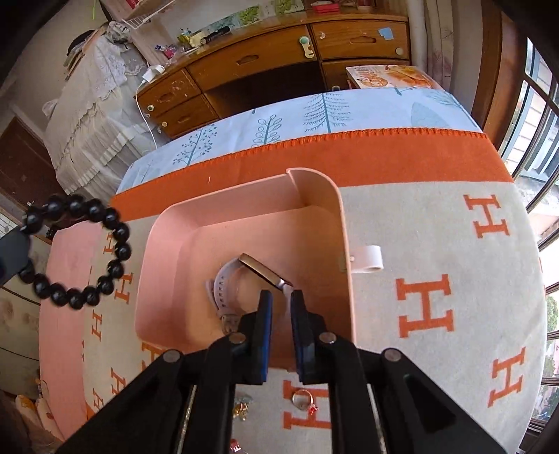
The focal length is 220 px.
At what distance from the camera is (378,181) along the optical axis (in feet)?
0.578

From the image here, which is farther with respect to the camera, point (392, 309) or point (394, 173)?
point (394, 173)

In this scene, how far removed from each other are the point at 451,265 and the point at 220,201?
20.1cm

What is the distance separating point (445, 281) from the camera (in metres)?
0.125

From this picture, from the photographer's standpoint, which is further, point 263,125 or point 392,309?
point 263,125

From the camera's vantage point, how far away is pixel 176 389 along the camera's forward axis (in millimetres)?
51

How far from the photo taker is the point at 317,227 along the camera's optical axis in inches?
6.96

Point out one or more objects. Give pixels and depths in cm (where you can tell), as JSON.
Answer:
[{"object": "tray", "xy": [167, 265], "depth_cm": 19.9}, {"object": "orange-and-cream blanket", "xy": [436, 227], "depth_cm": 14.3}, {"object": "bracelet", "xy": [118, 251]}, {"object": "white-strapped watch", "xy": [223, 290], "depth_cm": 17.2}, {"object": "ring", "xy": [301, 398]}]

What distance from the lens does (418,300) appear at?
12.9 centimetres

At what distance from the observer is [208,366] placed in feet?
0.198

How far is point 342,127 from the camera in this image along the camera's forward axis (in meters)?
0.220

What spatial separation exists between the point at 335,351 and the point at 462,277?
0.133 meters

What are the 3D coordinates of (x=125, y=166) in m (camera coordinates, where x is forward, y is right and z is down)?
(1.019, -0.973, -0.468)

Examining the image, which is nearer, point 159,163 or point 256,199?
point 256,199

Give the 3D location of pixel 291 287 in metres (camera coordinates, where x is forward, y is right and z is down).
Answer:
(0.150, 0.008, 0.033)

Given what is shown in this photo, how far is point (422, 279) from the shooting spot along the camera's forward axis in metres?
0.133

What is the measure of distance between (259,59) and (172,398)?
2.883ft

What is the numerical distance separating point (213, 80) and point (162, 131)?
46.4 cm
